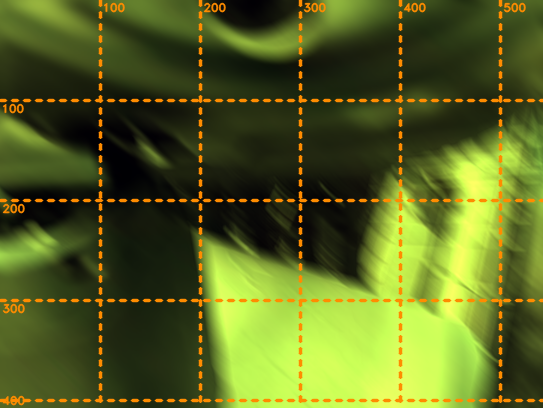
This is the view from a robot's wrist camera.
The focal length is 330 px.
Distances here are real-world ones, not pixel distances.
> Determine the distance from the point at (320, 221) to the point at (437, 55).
0.086 meters
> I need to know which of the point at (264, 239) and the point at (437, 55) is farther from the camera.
the point at (264, 239)
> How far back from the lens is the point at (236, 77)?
0.048 meters
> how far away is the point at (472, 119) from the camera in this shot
0.057 meters
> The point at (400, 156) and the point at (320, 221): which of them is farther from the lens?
the point at (320, 221)
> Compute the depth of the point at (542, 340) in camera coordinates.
0.093 meters
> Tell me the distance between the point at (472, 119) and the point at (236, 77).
0.042 meters
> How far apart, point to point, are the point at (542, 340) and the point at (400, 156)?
0.079 meters
